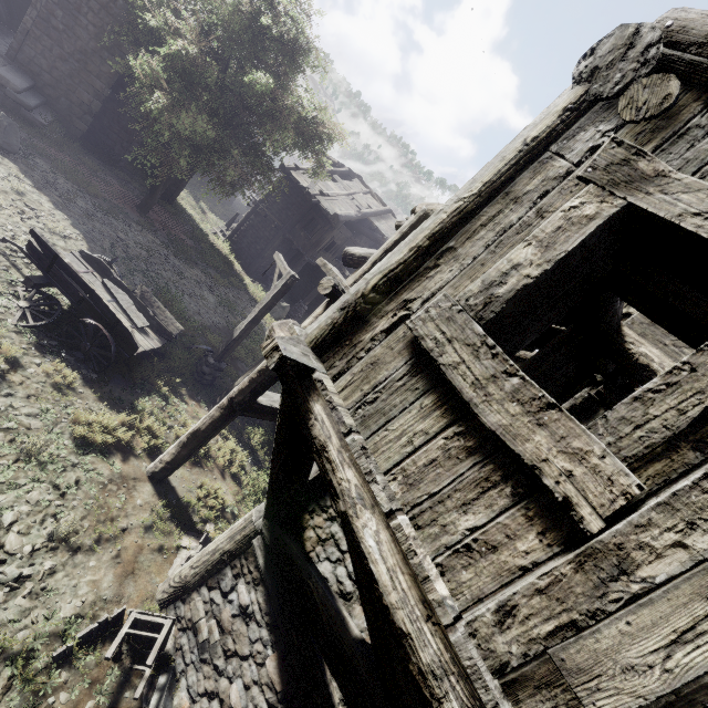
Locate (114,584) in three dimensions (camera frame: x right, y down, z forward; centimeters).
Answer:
(-354, 341, 523)

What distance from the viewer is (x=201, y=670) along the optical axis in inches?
188

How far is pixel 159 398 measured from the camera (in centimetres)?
878

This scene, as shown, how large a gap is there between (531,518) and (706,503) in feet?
1.98

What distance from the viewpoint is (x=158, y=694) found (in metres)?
4.60

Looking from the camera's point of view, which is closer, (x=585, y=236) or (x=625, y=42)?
(x=585, y=236)

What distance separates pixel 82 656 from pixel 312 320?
5262mm

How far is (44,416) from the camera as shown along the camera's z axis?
6.15 metres

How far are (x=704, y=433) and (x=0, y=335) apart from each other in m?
9.56

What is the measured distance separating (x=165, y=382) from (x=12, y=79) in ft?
50.8

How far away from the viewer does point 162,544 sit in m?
6.25

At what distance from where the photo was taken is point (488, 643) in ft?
4.88

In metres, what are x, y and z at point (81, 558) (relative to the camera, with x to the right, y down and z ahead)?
(-3.95, 2.96, 5.13)

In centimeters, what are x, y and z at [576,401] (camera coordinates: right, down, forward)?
(593, 125, 942)

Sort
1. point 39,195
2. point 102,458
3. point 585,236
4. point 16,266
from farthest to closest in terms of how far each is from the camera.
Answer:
point 39,195, point 16,266, point 102,458, point 585,236

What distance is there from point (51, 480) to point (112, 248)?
9.48 meters

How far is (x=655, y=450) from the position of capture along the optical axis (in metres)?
1.46

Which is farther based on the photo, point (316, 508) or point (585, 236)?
point (316, 508)

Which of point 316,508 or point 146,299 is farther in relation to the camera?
point 146,299

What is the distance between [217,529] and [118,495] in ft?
6.97

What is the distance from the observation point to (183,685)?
4.86 m

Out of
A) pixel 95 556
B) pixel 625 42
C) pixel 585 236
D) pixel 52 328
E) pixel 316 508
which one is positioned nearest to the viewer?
pixel 585 236

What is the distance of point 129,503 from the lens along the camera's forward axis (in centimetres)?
630
